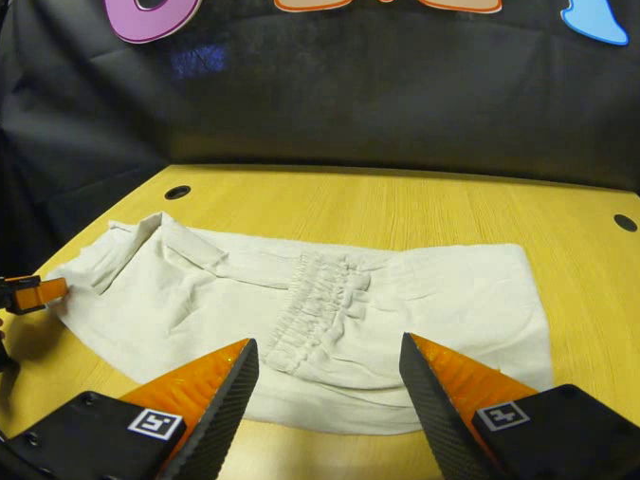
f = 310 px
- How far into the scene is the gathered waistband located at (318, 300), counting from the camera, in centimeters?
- Around 27.0 centimeters
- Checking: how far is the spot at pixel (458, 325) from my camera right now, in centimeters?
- Around 24.6 centimeters
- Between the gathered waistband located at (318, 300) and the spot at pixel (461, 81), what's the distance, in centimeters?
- Around 45.1 centimeters
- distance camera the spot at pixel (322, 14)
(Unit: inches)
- Around 14.0 inches
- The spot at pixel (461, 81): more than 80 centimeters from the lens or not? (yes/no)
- No
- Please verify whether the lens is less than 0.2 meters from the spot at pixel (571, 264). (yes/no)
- No
